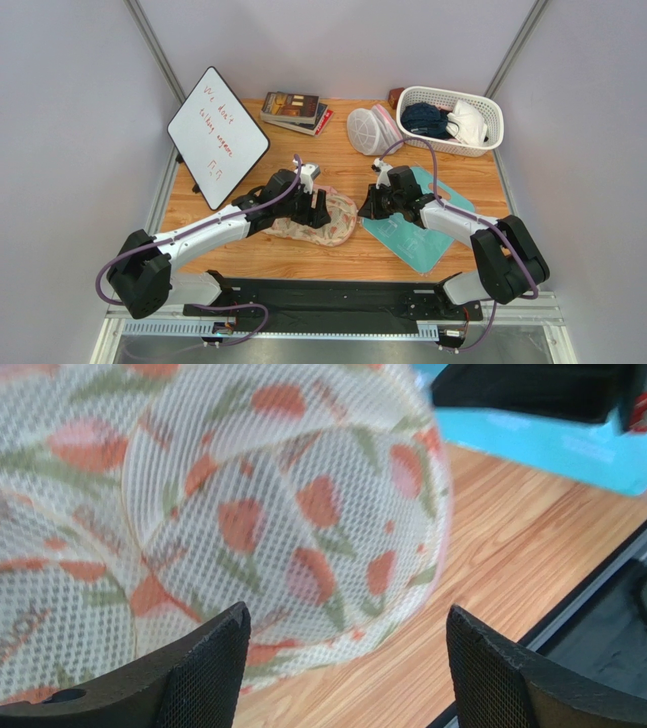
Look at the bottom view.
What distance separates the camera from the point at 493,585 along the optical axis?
11.78 inches

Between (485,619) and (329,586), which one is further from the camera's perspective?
(485,619)

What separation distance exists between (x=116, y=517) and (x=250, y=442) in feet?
0.20

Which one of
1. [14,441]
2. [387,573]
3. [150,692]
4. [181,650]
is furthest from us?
[387,573]

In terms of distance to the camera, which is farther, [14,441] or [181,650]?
[14,441]

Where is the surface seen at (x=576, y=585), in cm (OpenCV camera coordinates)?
(19.8, 3.1, 33.0)

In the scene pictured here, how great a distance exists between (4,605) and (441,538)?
18.8 centimetres

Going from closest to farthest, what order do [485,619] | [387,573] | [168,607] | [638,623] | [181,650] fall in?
[181,650] < [168,607] < [387,573] < [485,619] < [638,623]

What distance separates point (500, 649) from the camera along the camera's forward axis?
99 mm

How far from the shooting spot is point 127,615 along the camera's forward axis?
18.1 centimetres

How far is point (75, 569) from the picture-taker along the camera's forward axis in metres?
0.17

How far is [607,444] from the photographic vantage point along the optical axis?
32.8 centimetres

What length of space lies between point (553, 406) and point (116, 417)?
18.6 centimetres

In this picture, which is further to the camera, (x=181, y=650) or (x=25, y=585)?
(x=25, y=585)

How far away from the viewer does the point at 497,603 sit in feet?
0.99

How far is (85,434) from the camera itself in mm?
169

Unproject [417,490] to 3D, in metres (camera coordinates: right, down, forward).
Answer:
(0.045, -0.027, 0.209)

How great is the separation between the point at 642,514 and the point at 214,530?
1.172 ft

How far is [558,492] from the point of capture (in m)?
0.32

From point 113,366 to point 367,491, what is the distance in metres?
0.11

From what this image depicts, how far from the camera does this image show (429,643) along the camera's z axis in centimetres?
28.4

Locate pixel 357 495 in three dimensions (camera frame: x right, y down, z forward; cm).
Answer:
(1.5, -2.2, 19.4)
